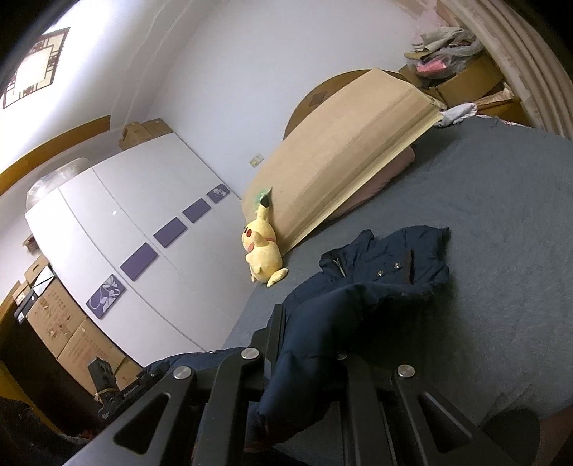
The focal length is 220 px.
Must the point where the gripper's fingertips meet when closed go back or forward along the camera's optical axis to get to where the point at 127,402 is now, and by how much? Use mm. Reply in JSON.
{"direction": "forward", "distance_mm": 99}

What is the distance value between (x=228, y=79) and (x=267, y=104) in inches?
20.32

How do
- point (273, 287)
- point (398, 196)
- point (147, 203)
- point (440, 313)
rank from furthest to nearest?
point (147, 203) > point (273, 287) > point (398, 196) > point (440, 313)

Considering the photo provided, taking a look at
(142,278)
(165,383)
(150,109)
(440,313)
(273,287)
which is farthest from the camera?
(150,109)

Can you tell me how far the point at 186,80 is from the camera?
1670 mm

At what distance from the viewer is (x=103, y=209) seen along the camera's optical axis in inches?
49.19

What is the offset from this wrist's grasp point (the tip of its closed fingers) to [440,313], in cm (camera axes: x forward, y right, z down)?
(14.8, 24.0, 5.9)

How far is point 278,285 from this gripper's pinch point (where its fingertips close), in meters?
0.764

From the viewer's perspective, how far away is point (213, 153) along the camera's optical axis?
86.33 inches

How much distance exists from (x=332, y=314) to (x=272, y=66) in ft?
7.197

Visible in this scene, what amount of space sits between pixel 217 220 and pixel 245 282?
672 millimetres

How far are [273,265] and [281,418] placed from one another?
2.952 feet

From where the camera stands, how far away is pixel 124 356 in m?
1.007

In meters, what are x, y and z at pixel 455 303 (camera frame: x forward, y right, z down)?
(0.266, 0.263, 0.079)

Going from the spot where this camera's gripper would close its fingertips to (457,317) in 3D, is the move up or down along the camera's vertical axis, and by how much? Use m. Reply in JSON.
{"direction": "down", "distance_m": 0.060}

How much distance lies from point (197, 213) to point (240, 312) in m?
0.989

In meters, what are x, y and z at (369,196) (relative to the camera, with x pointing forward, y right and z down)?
(0.863, 0.344, -0.235)

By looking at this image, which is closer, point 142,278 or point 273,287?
point 273,287

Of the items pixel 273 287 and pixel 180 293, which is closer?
pixel 273 287

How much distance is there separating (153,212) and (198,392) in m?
1.930

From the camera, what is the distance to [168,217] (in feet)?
5.551

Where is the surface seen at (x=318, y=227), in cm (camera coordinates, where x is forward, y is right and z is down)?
(106.4, 15.1, -12.6)

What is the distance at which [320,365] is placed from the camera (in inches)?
2.92

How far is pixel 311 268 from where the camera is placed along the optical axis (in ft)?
2.584

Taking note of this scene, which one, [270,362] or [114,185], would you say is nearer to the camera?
[270,362]

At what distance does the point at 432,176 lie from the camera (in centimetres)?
57.8

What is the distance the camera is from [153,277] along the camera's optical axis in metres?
1.406
